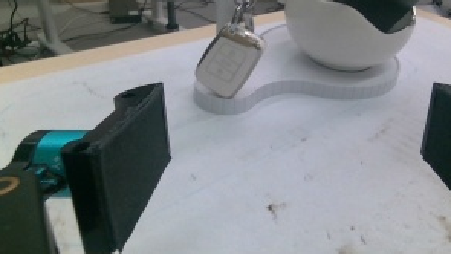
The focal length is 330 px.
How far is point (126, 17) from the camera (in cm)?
199.2
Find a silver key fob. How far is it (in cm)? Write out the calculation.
Position in the image: (228, 61)
Edge pixels: (209, 45), (249, 73)
Apparent size = sqrt((249 - 209)**2 + (73 - 45)**2) = 49 px
Physical size ~ 4.0 cm
Depth = focal length * physical size / apparent size = 330 * 4.0 / 49 = 26.9 cm
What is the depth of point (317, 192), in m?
0.229
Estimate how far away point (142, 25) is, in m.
2.020
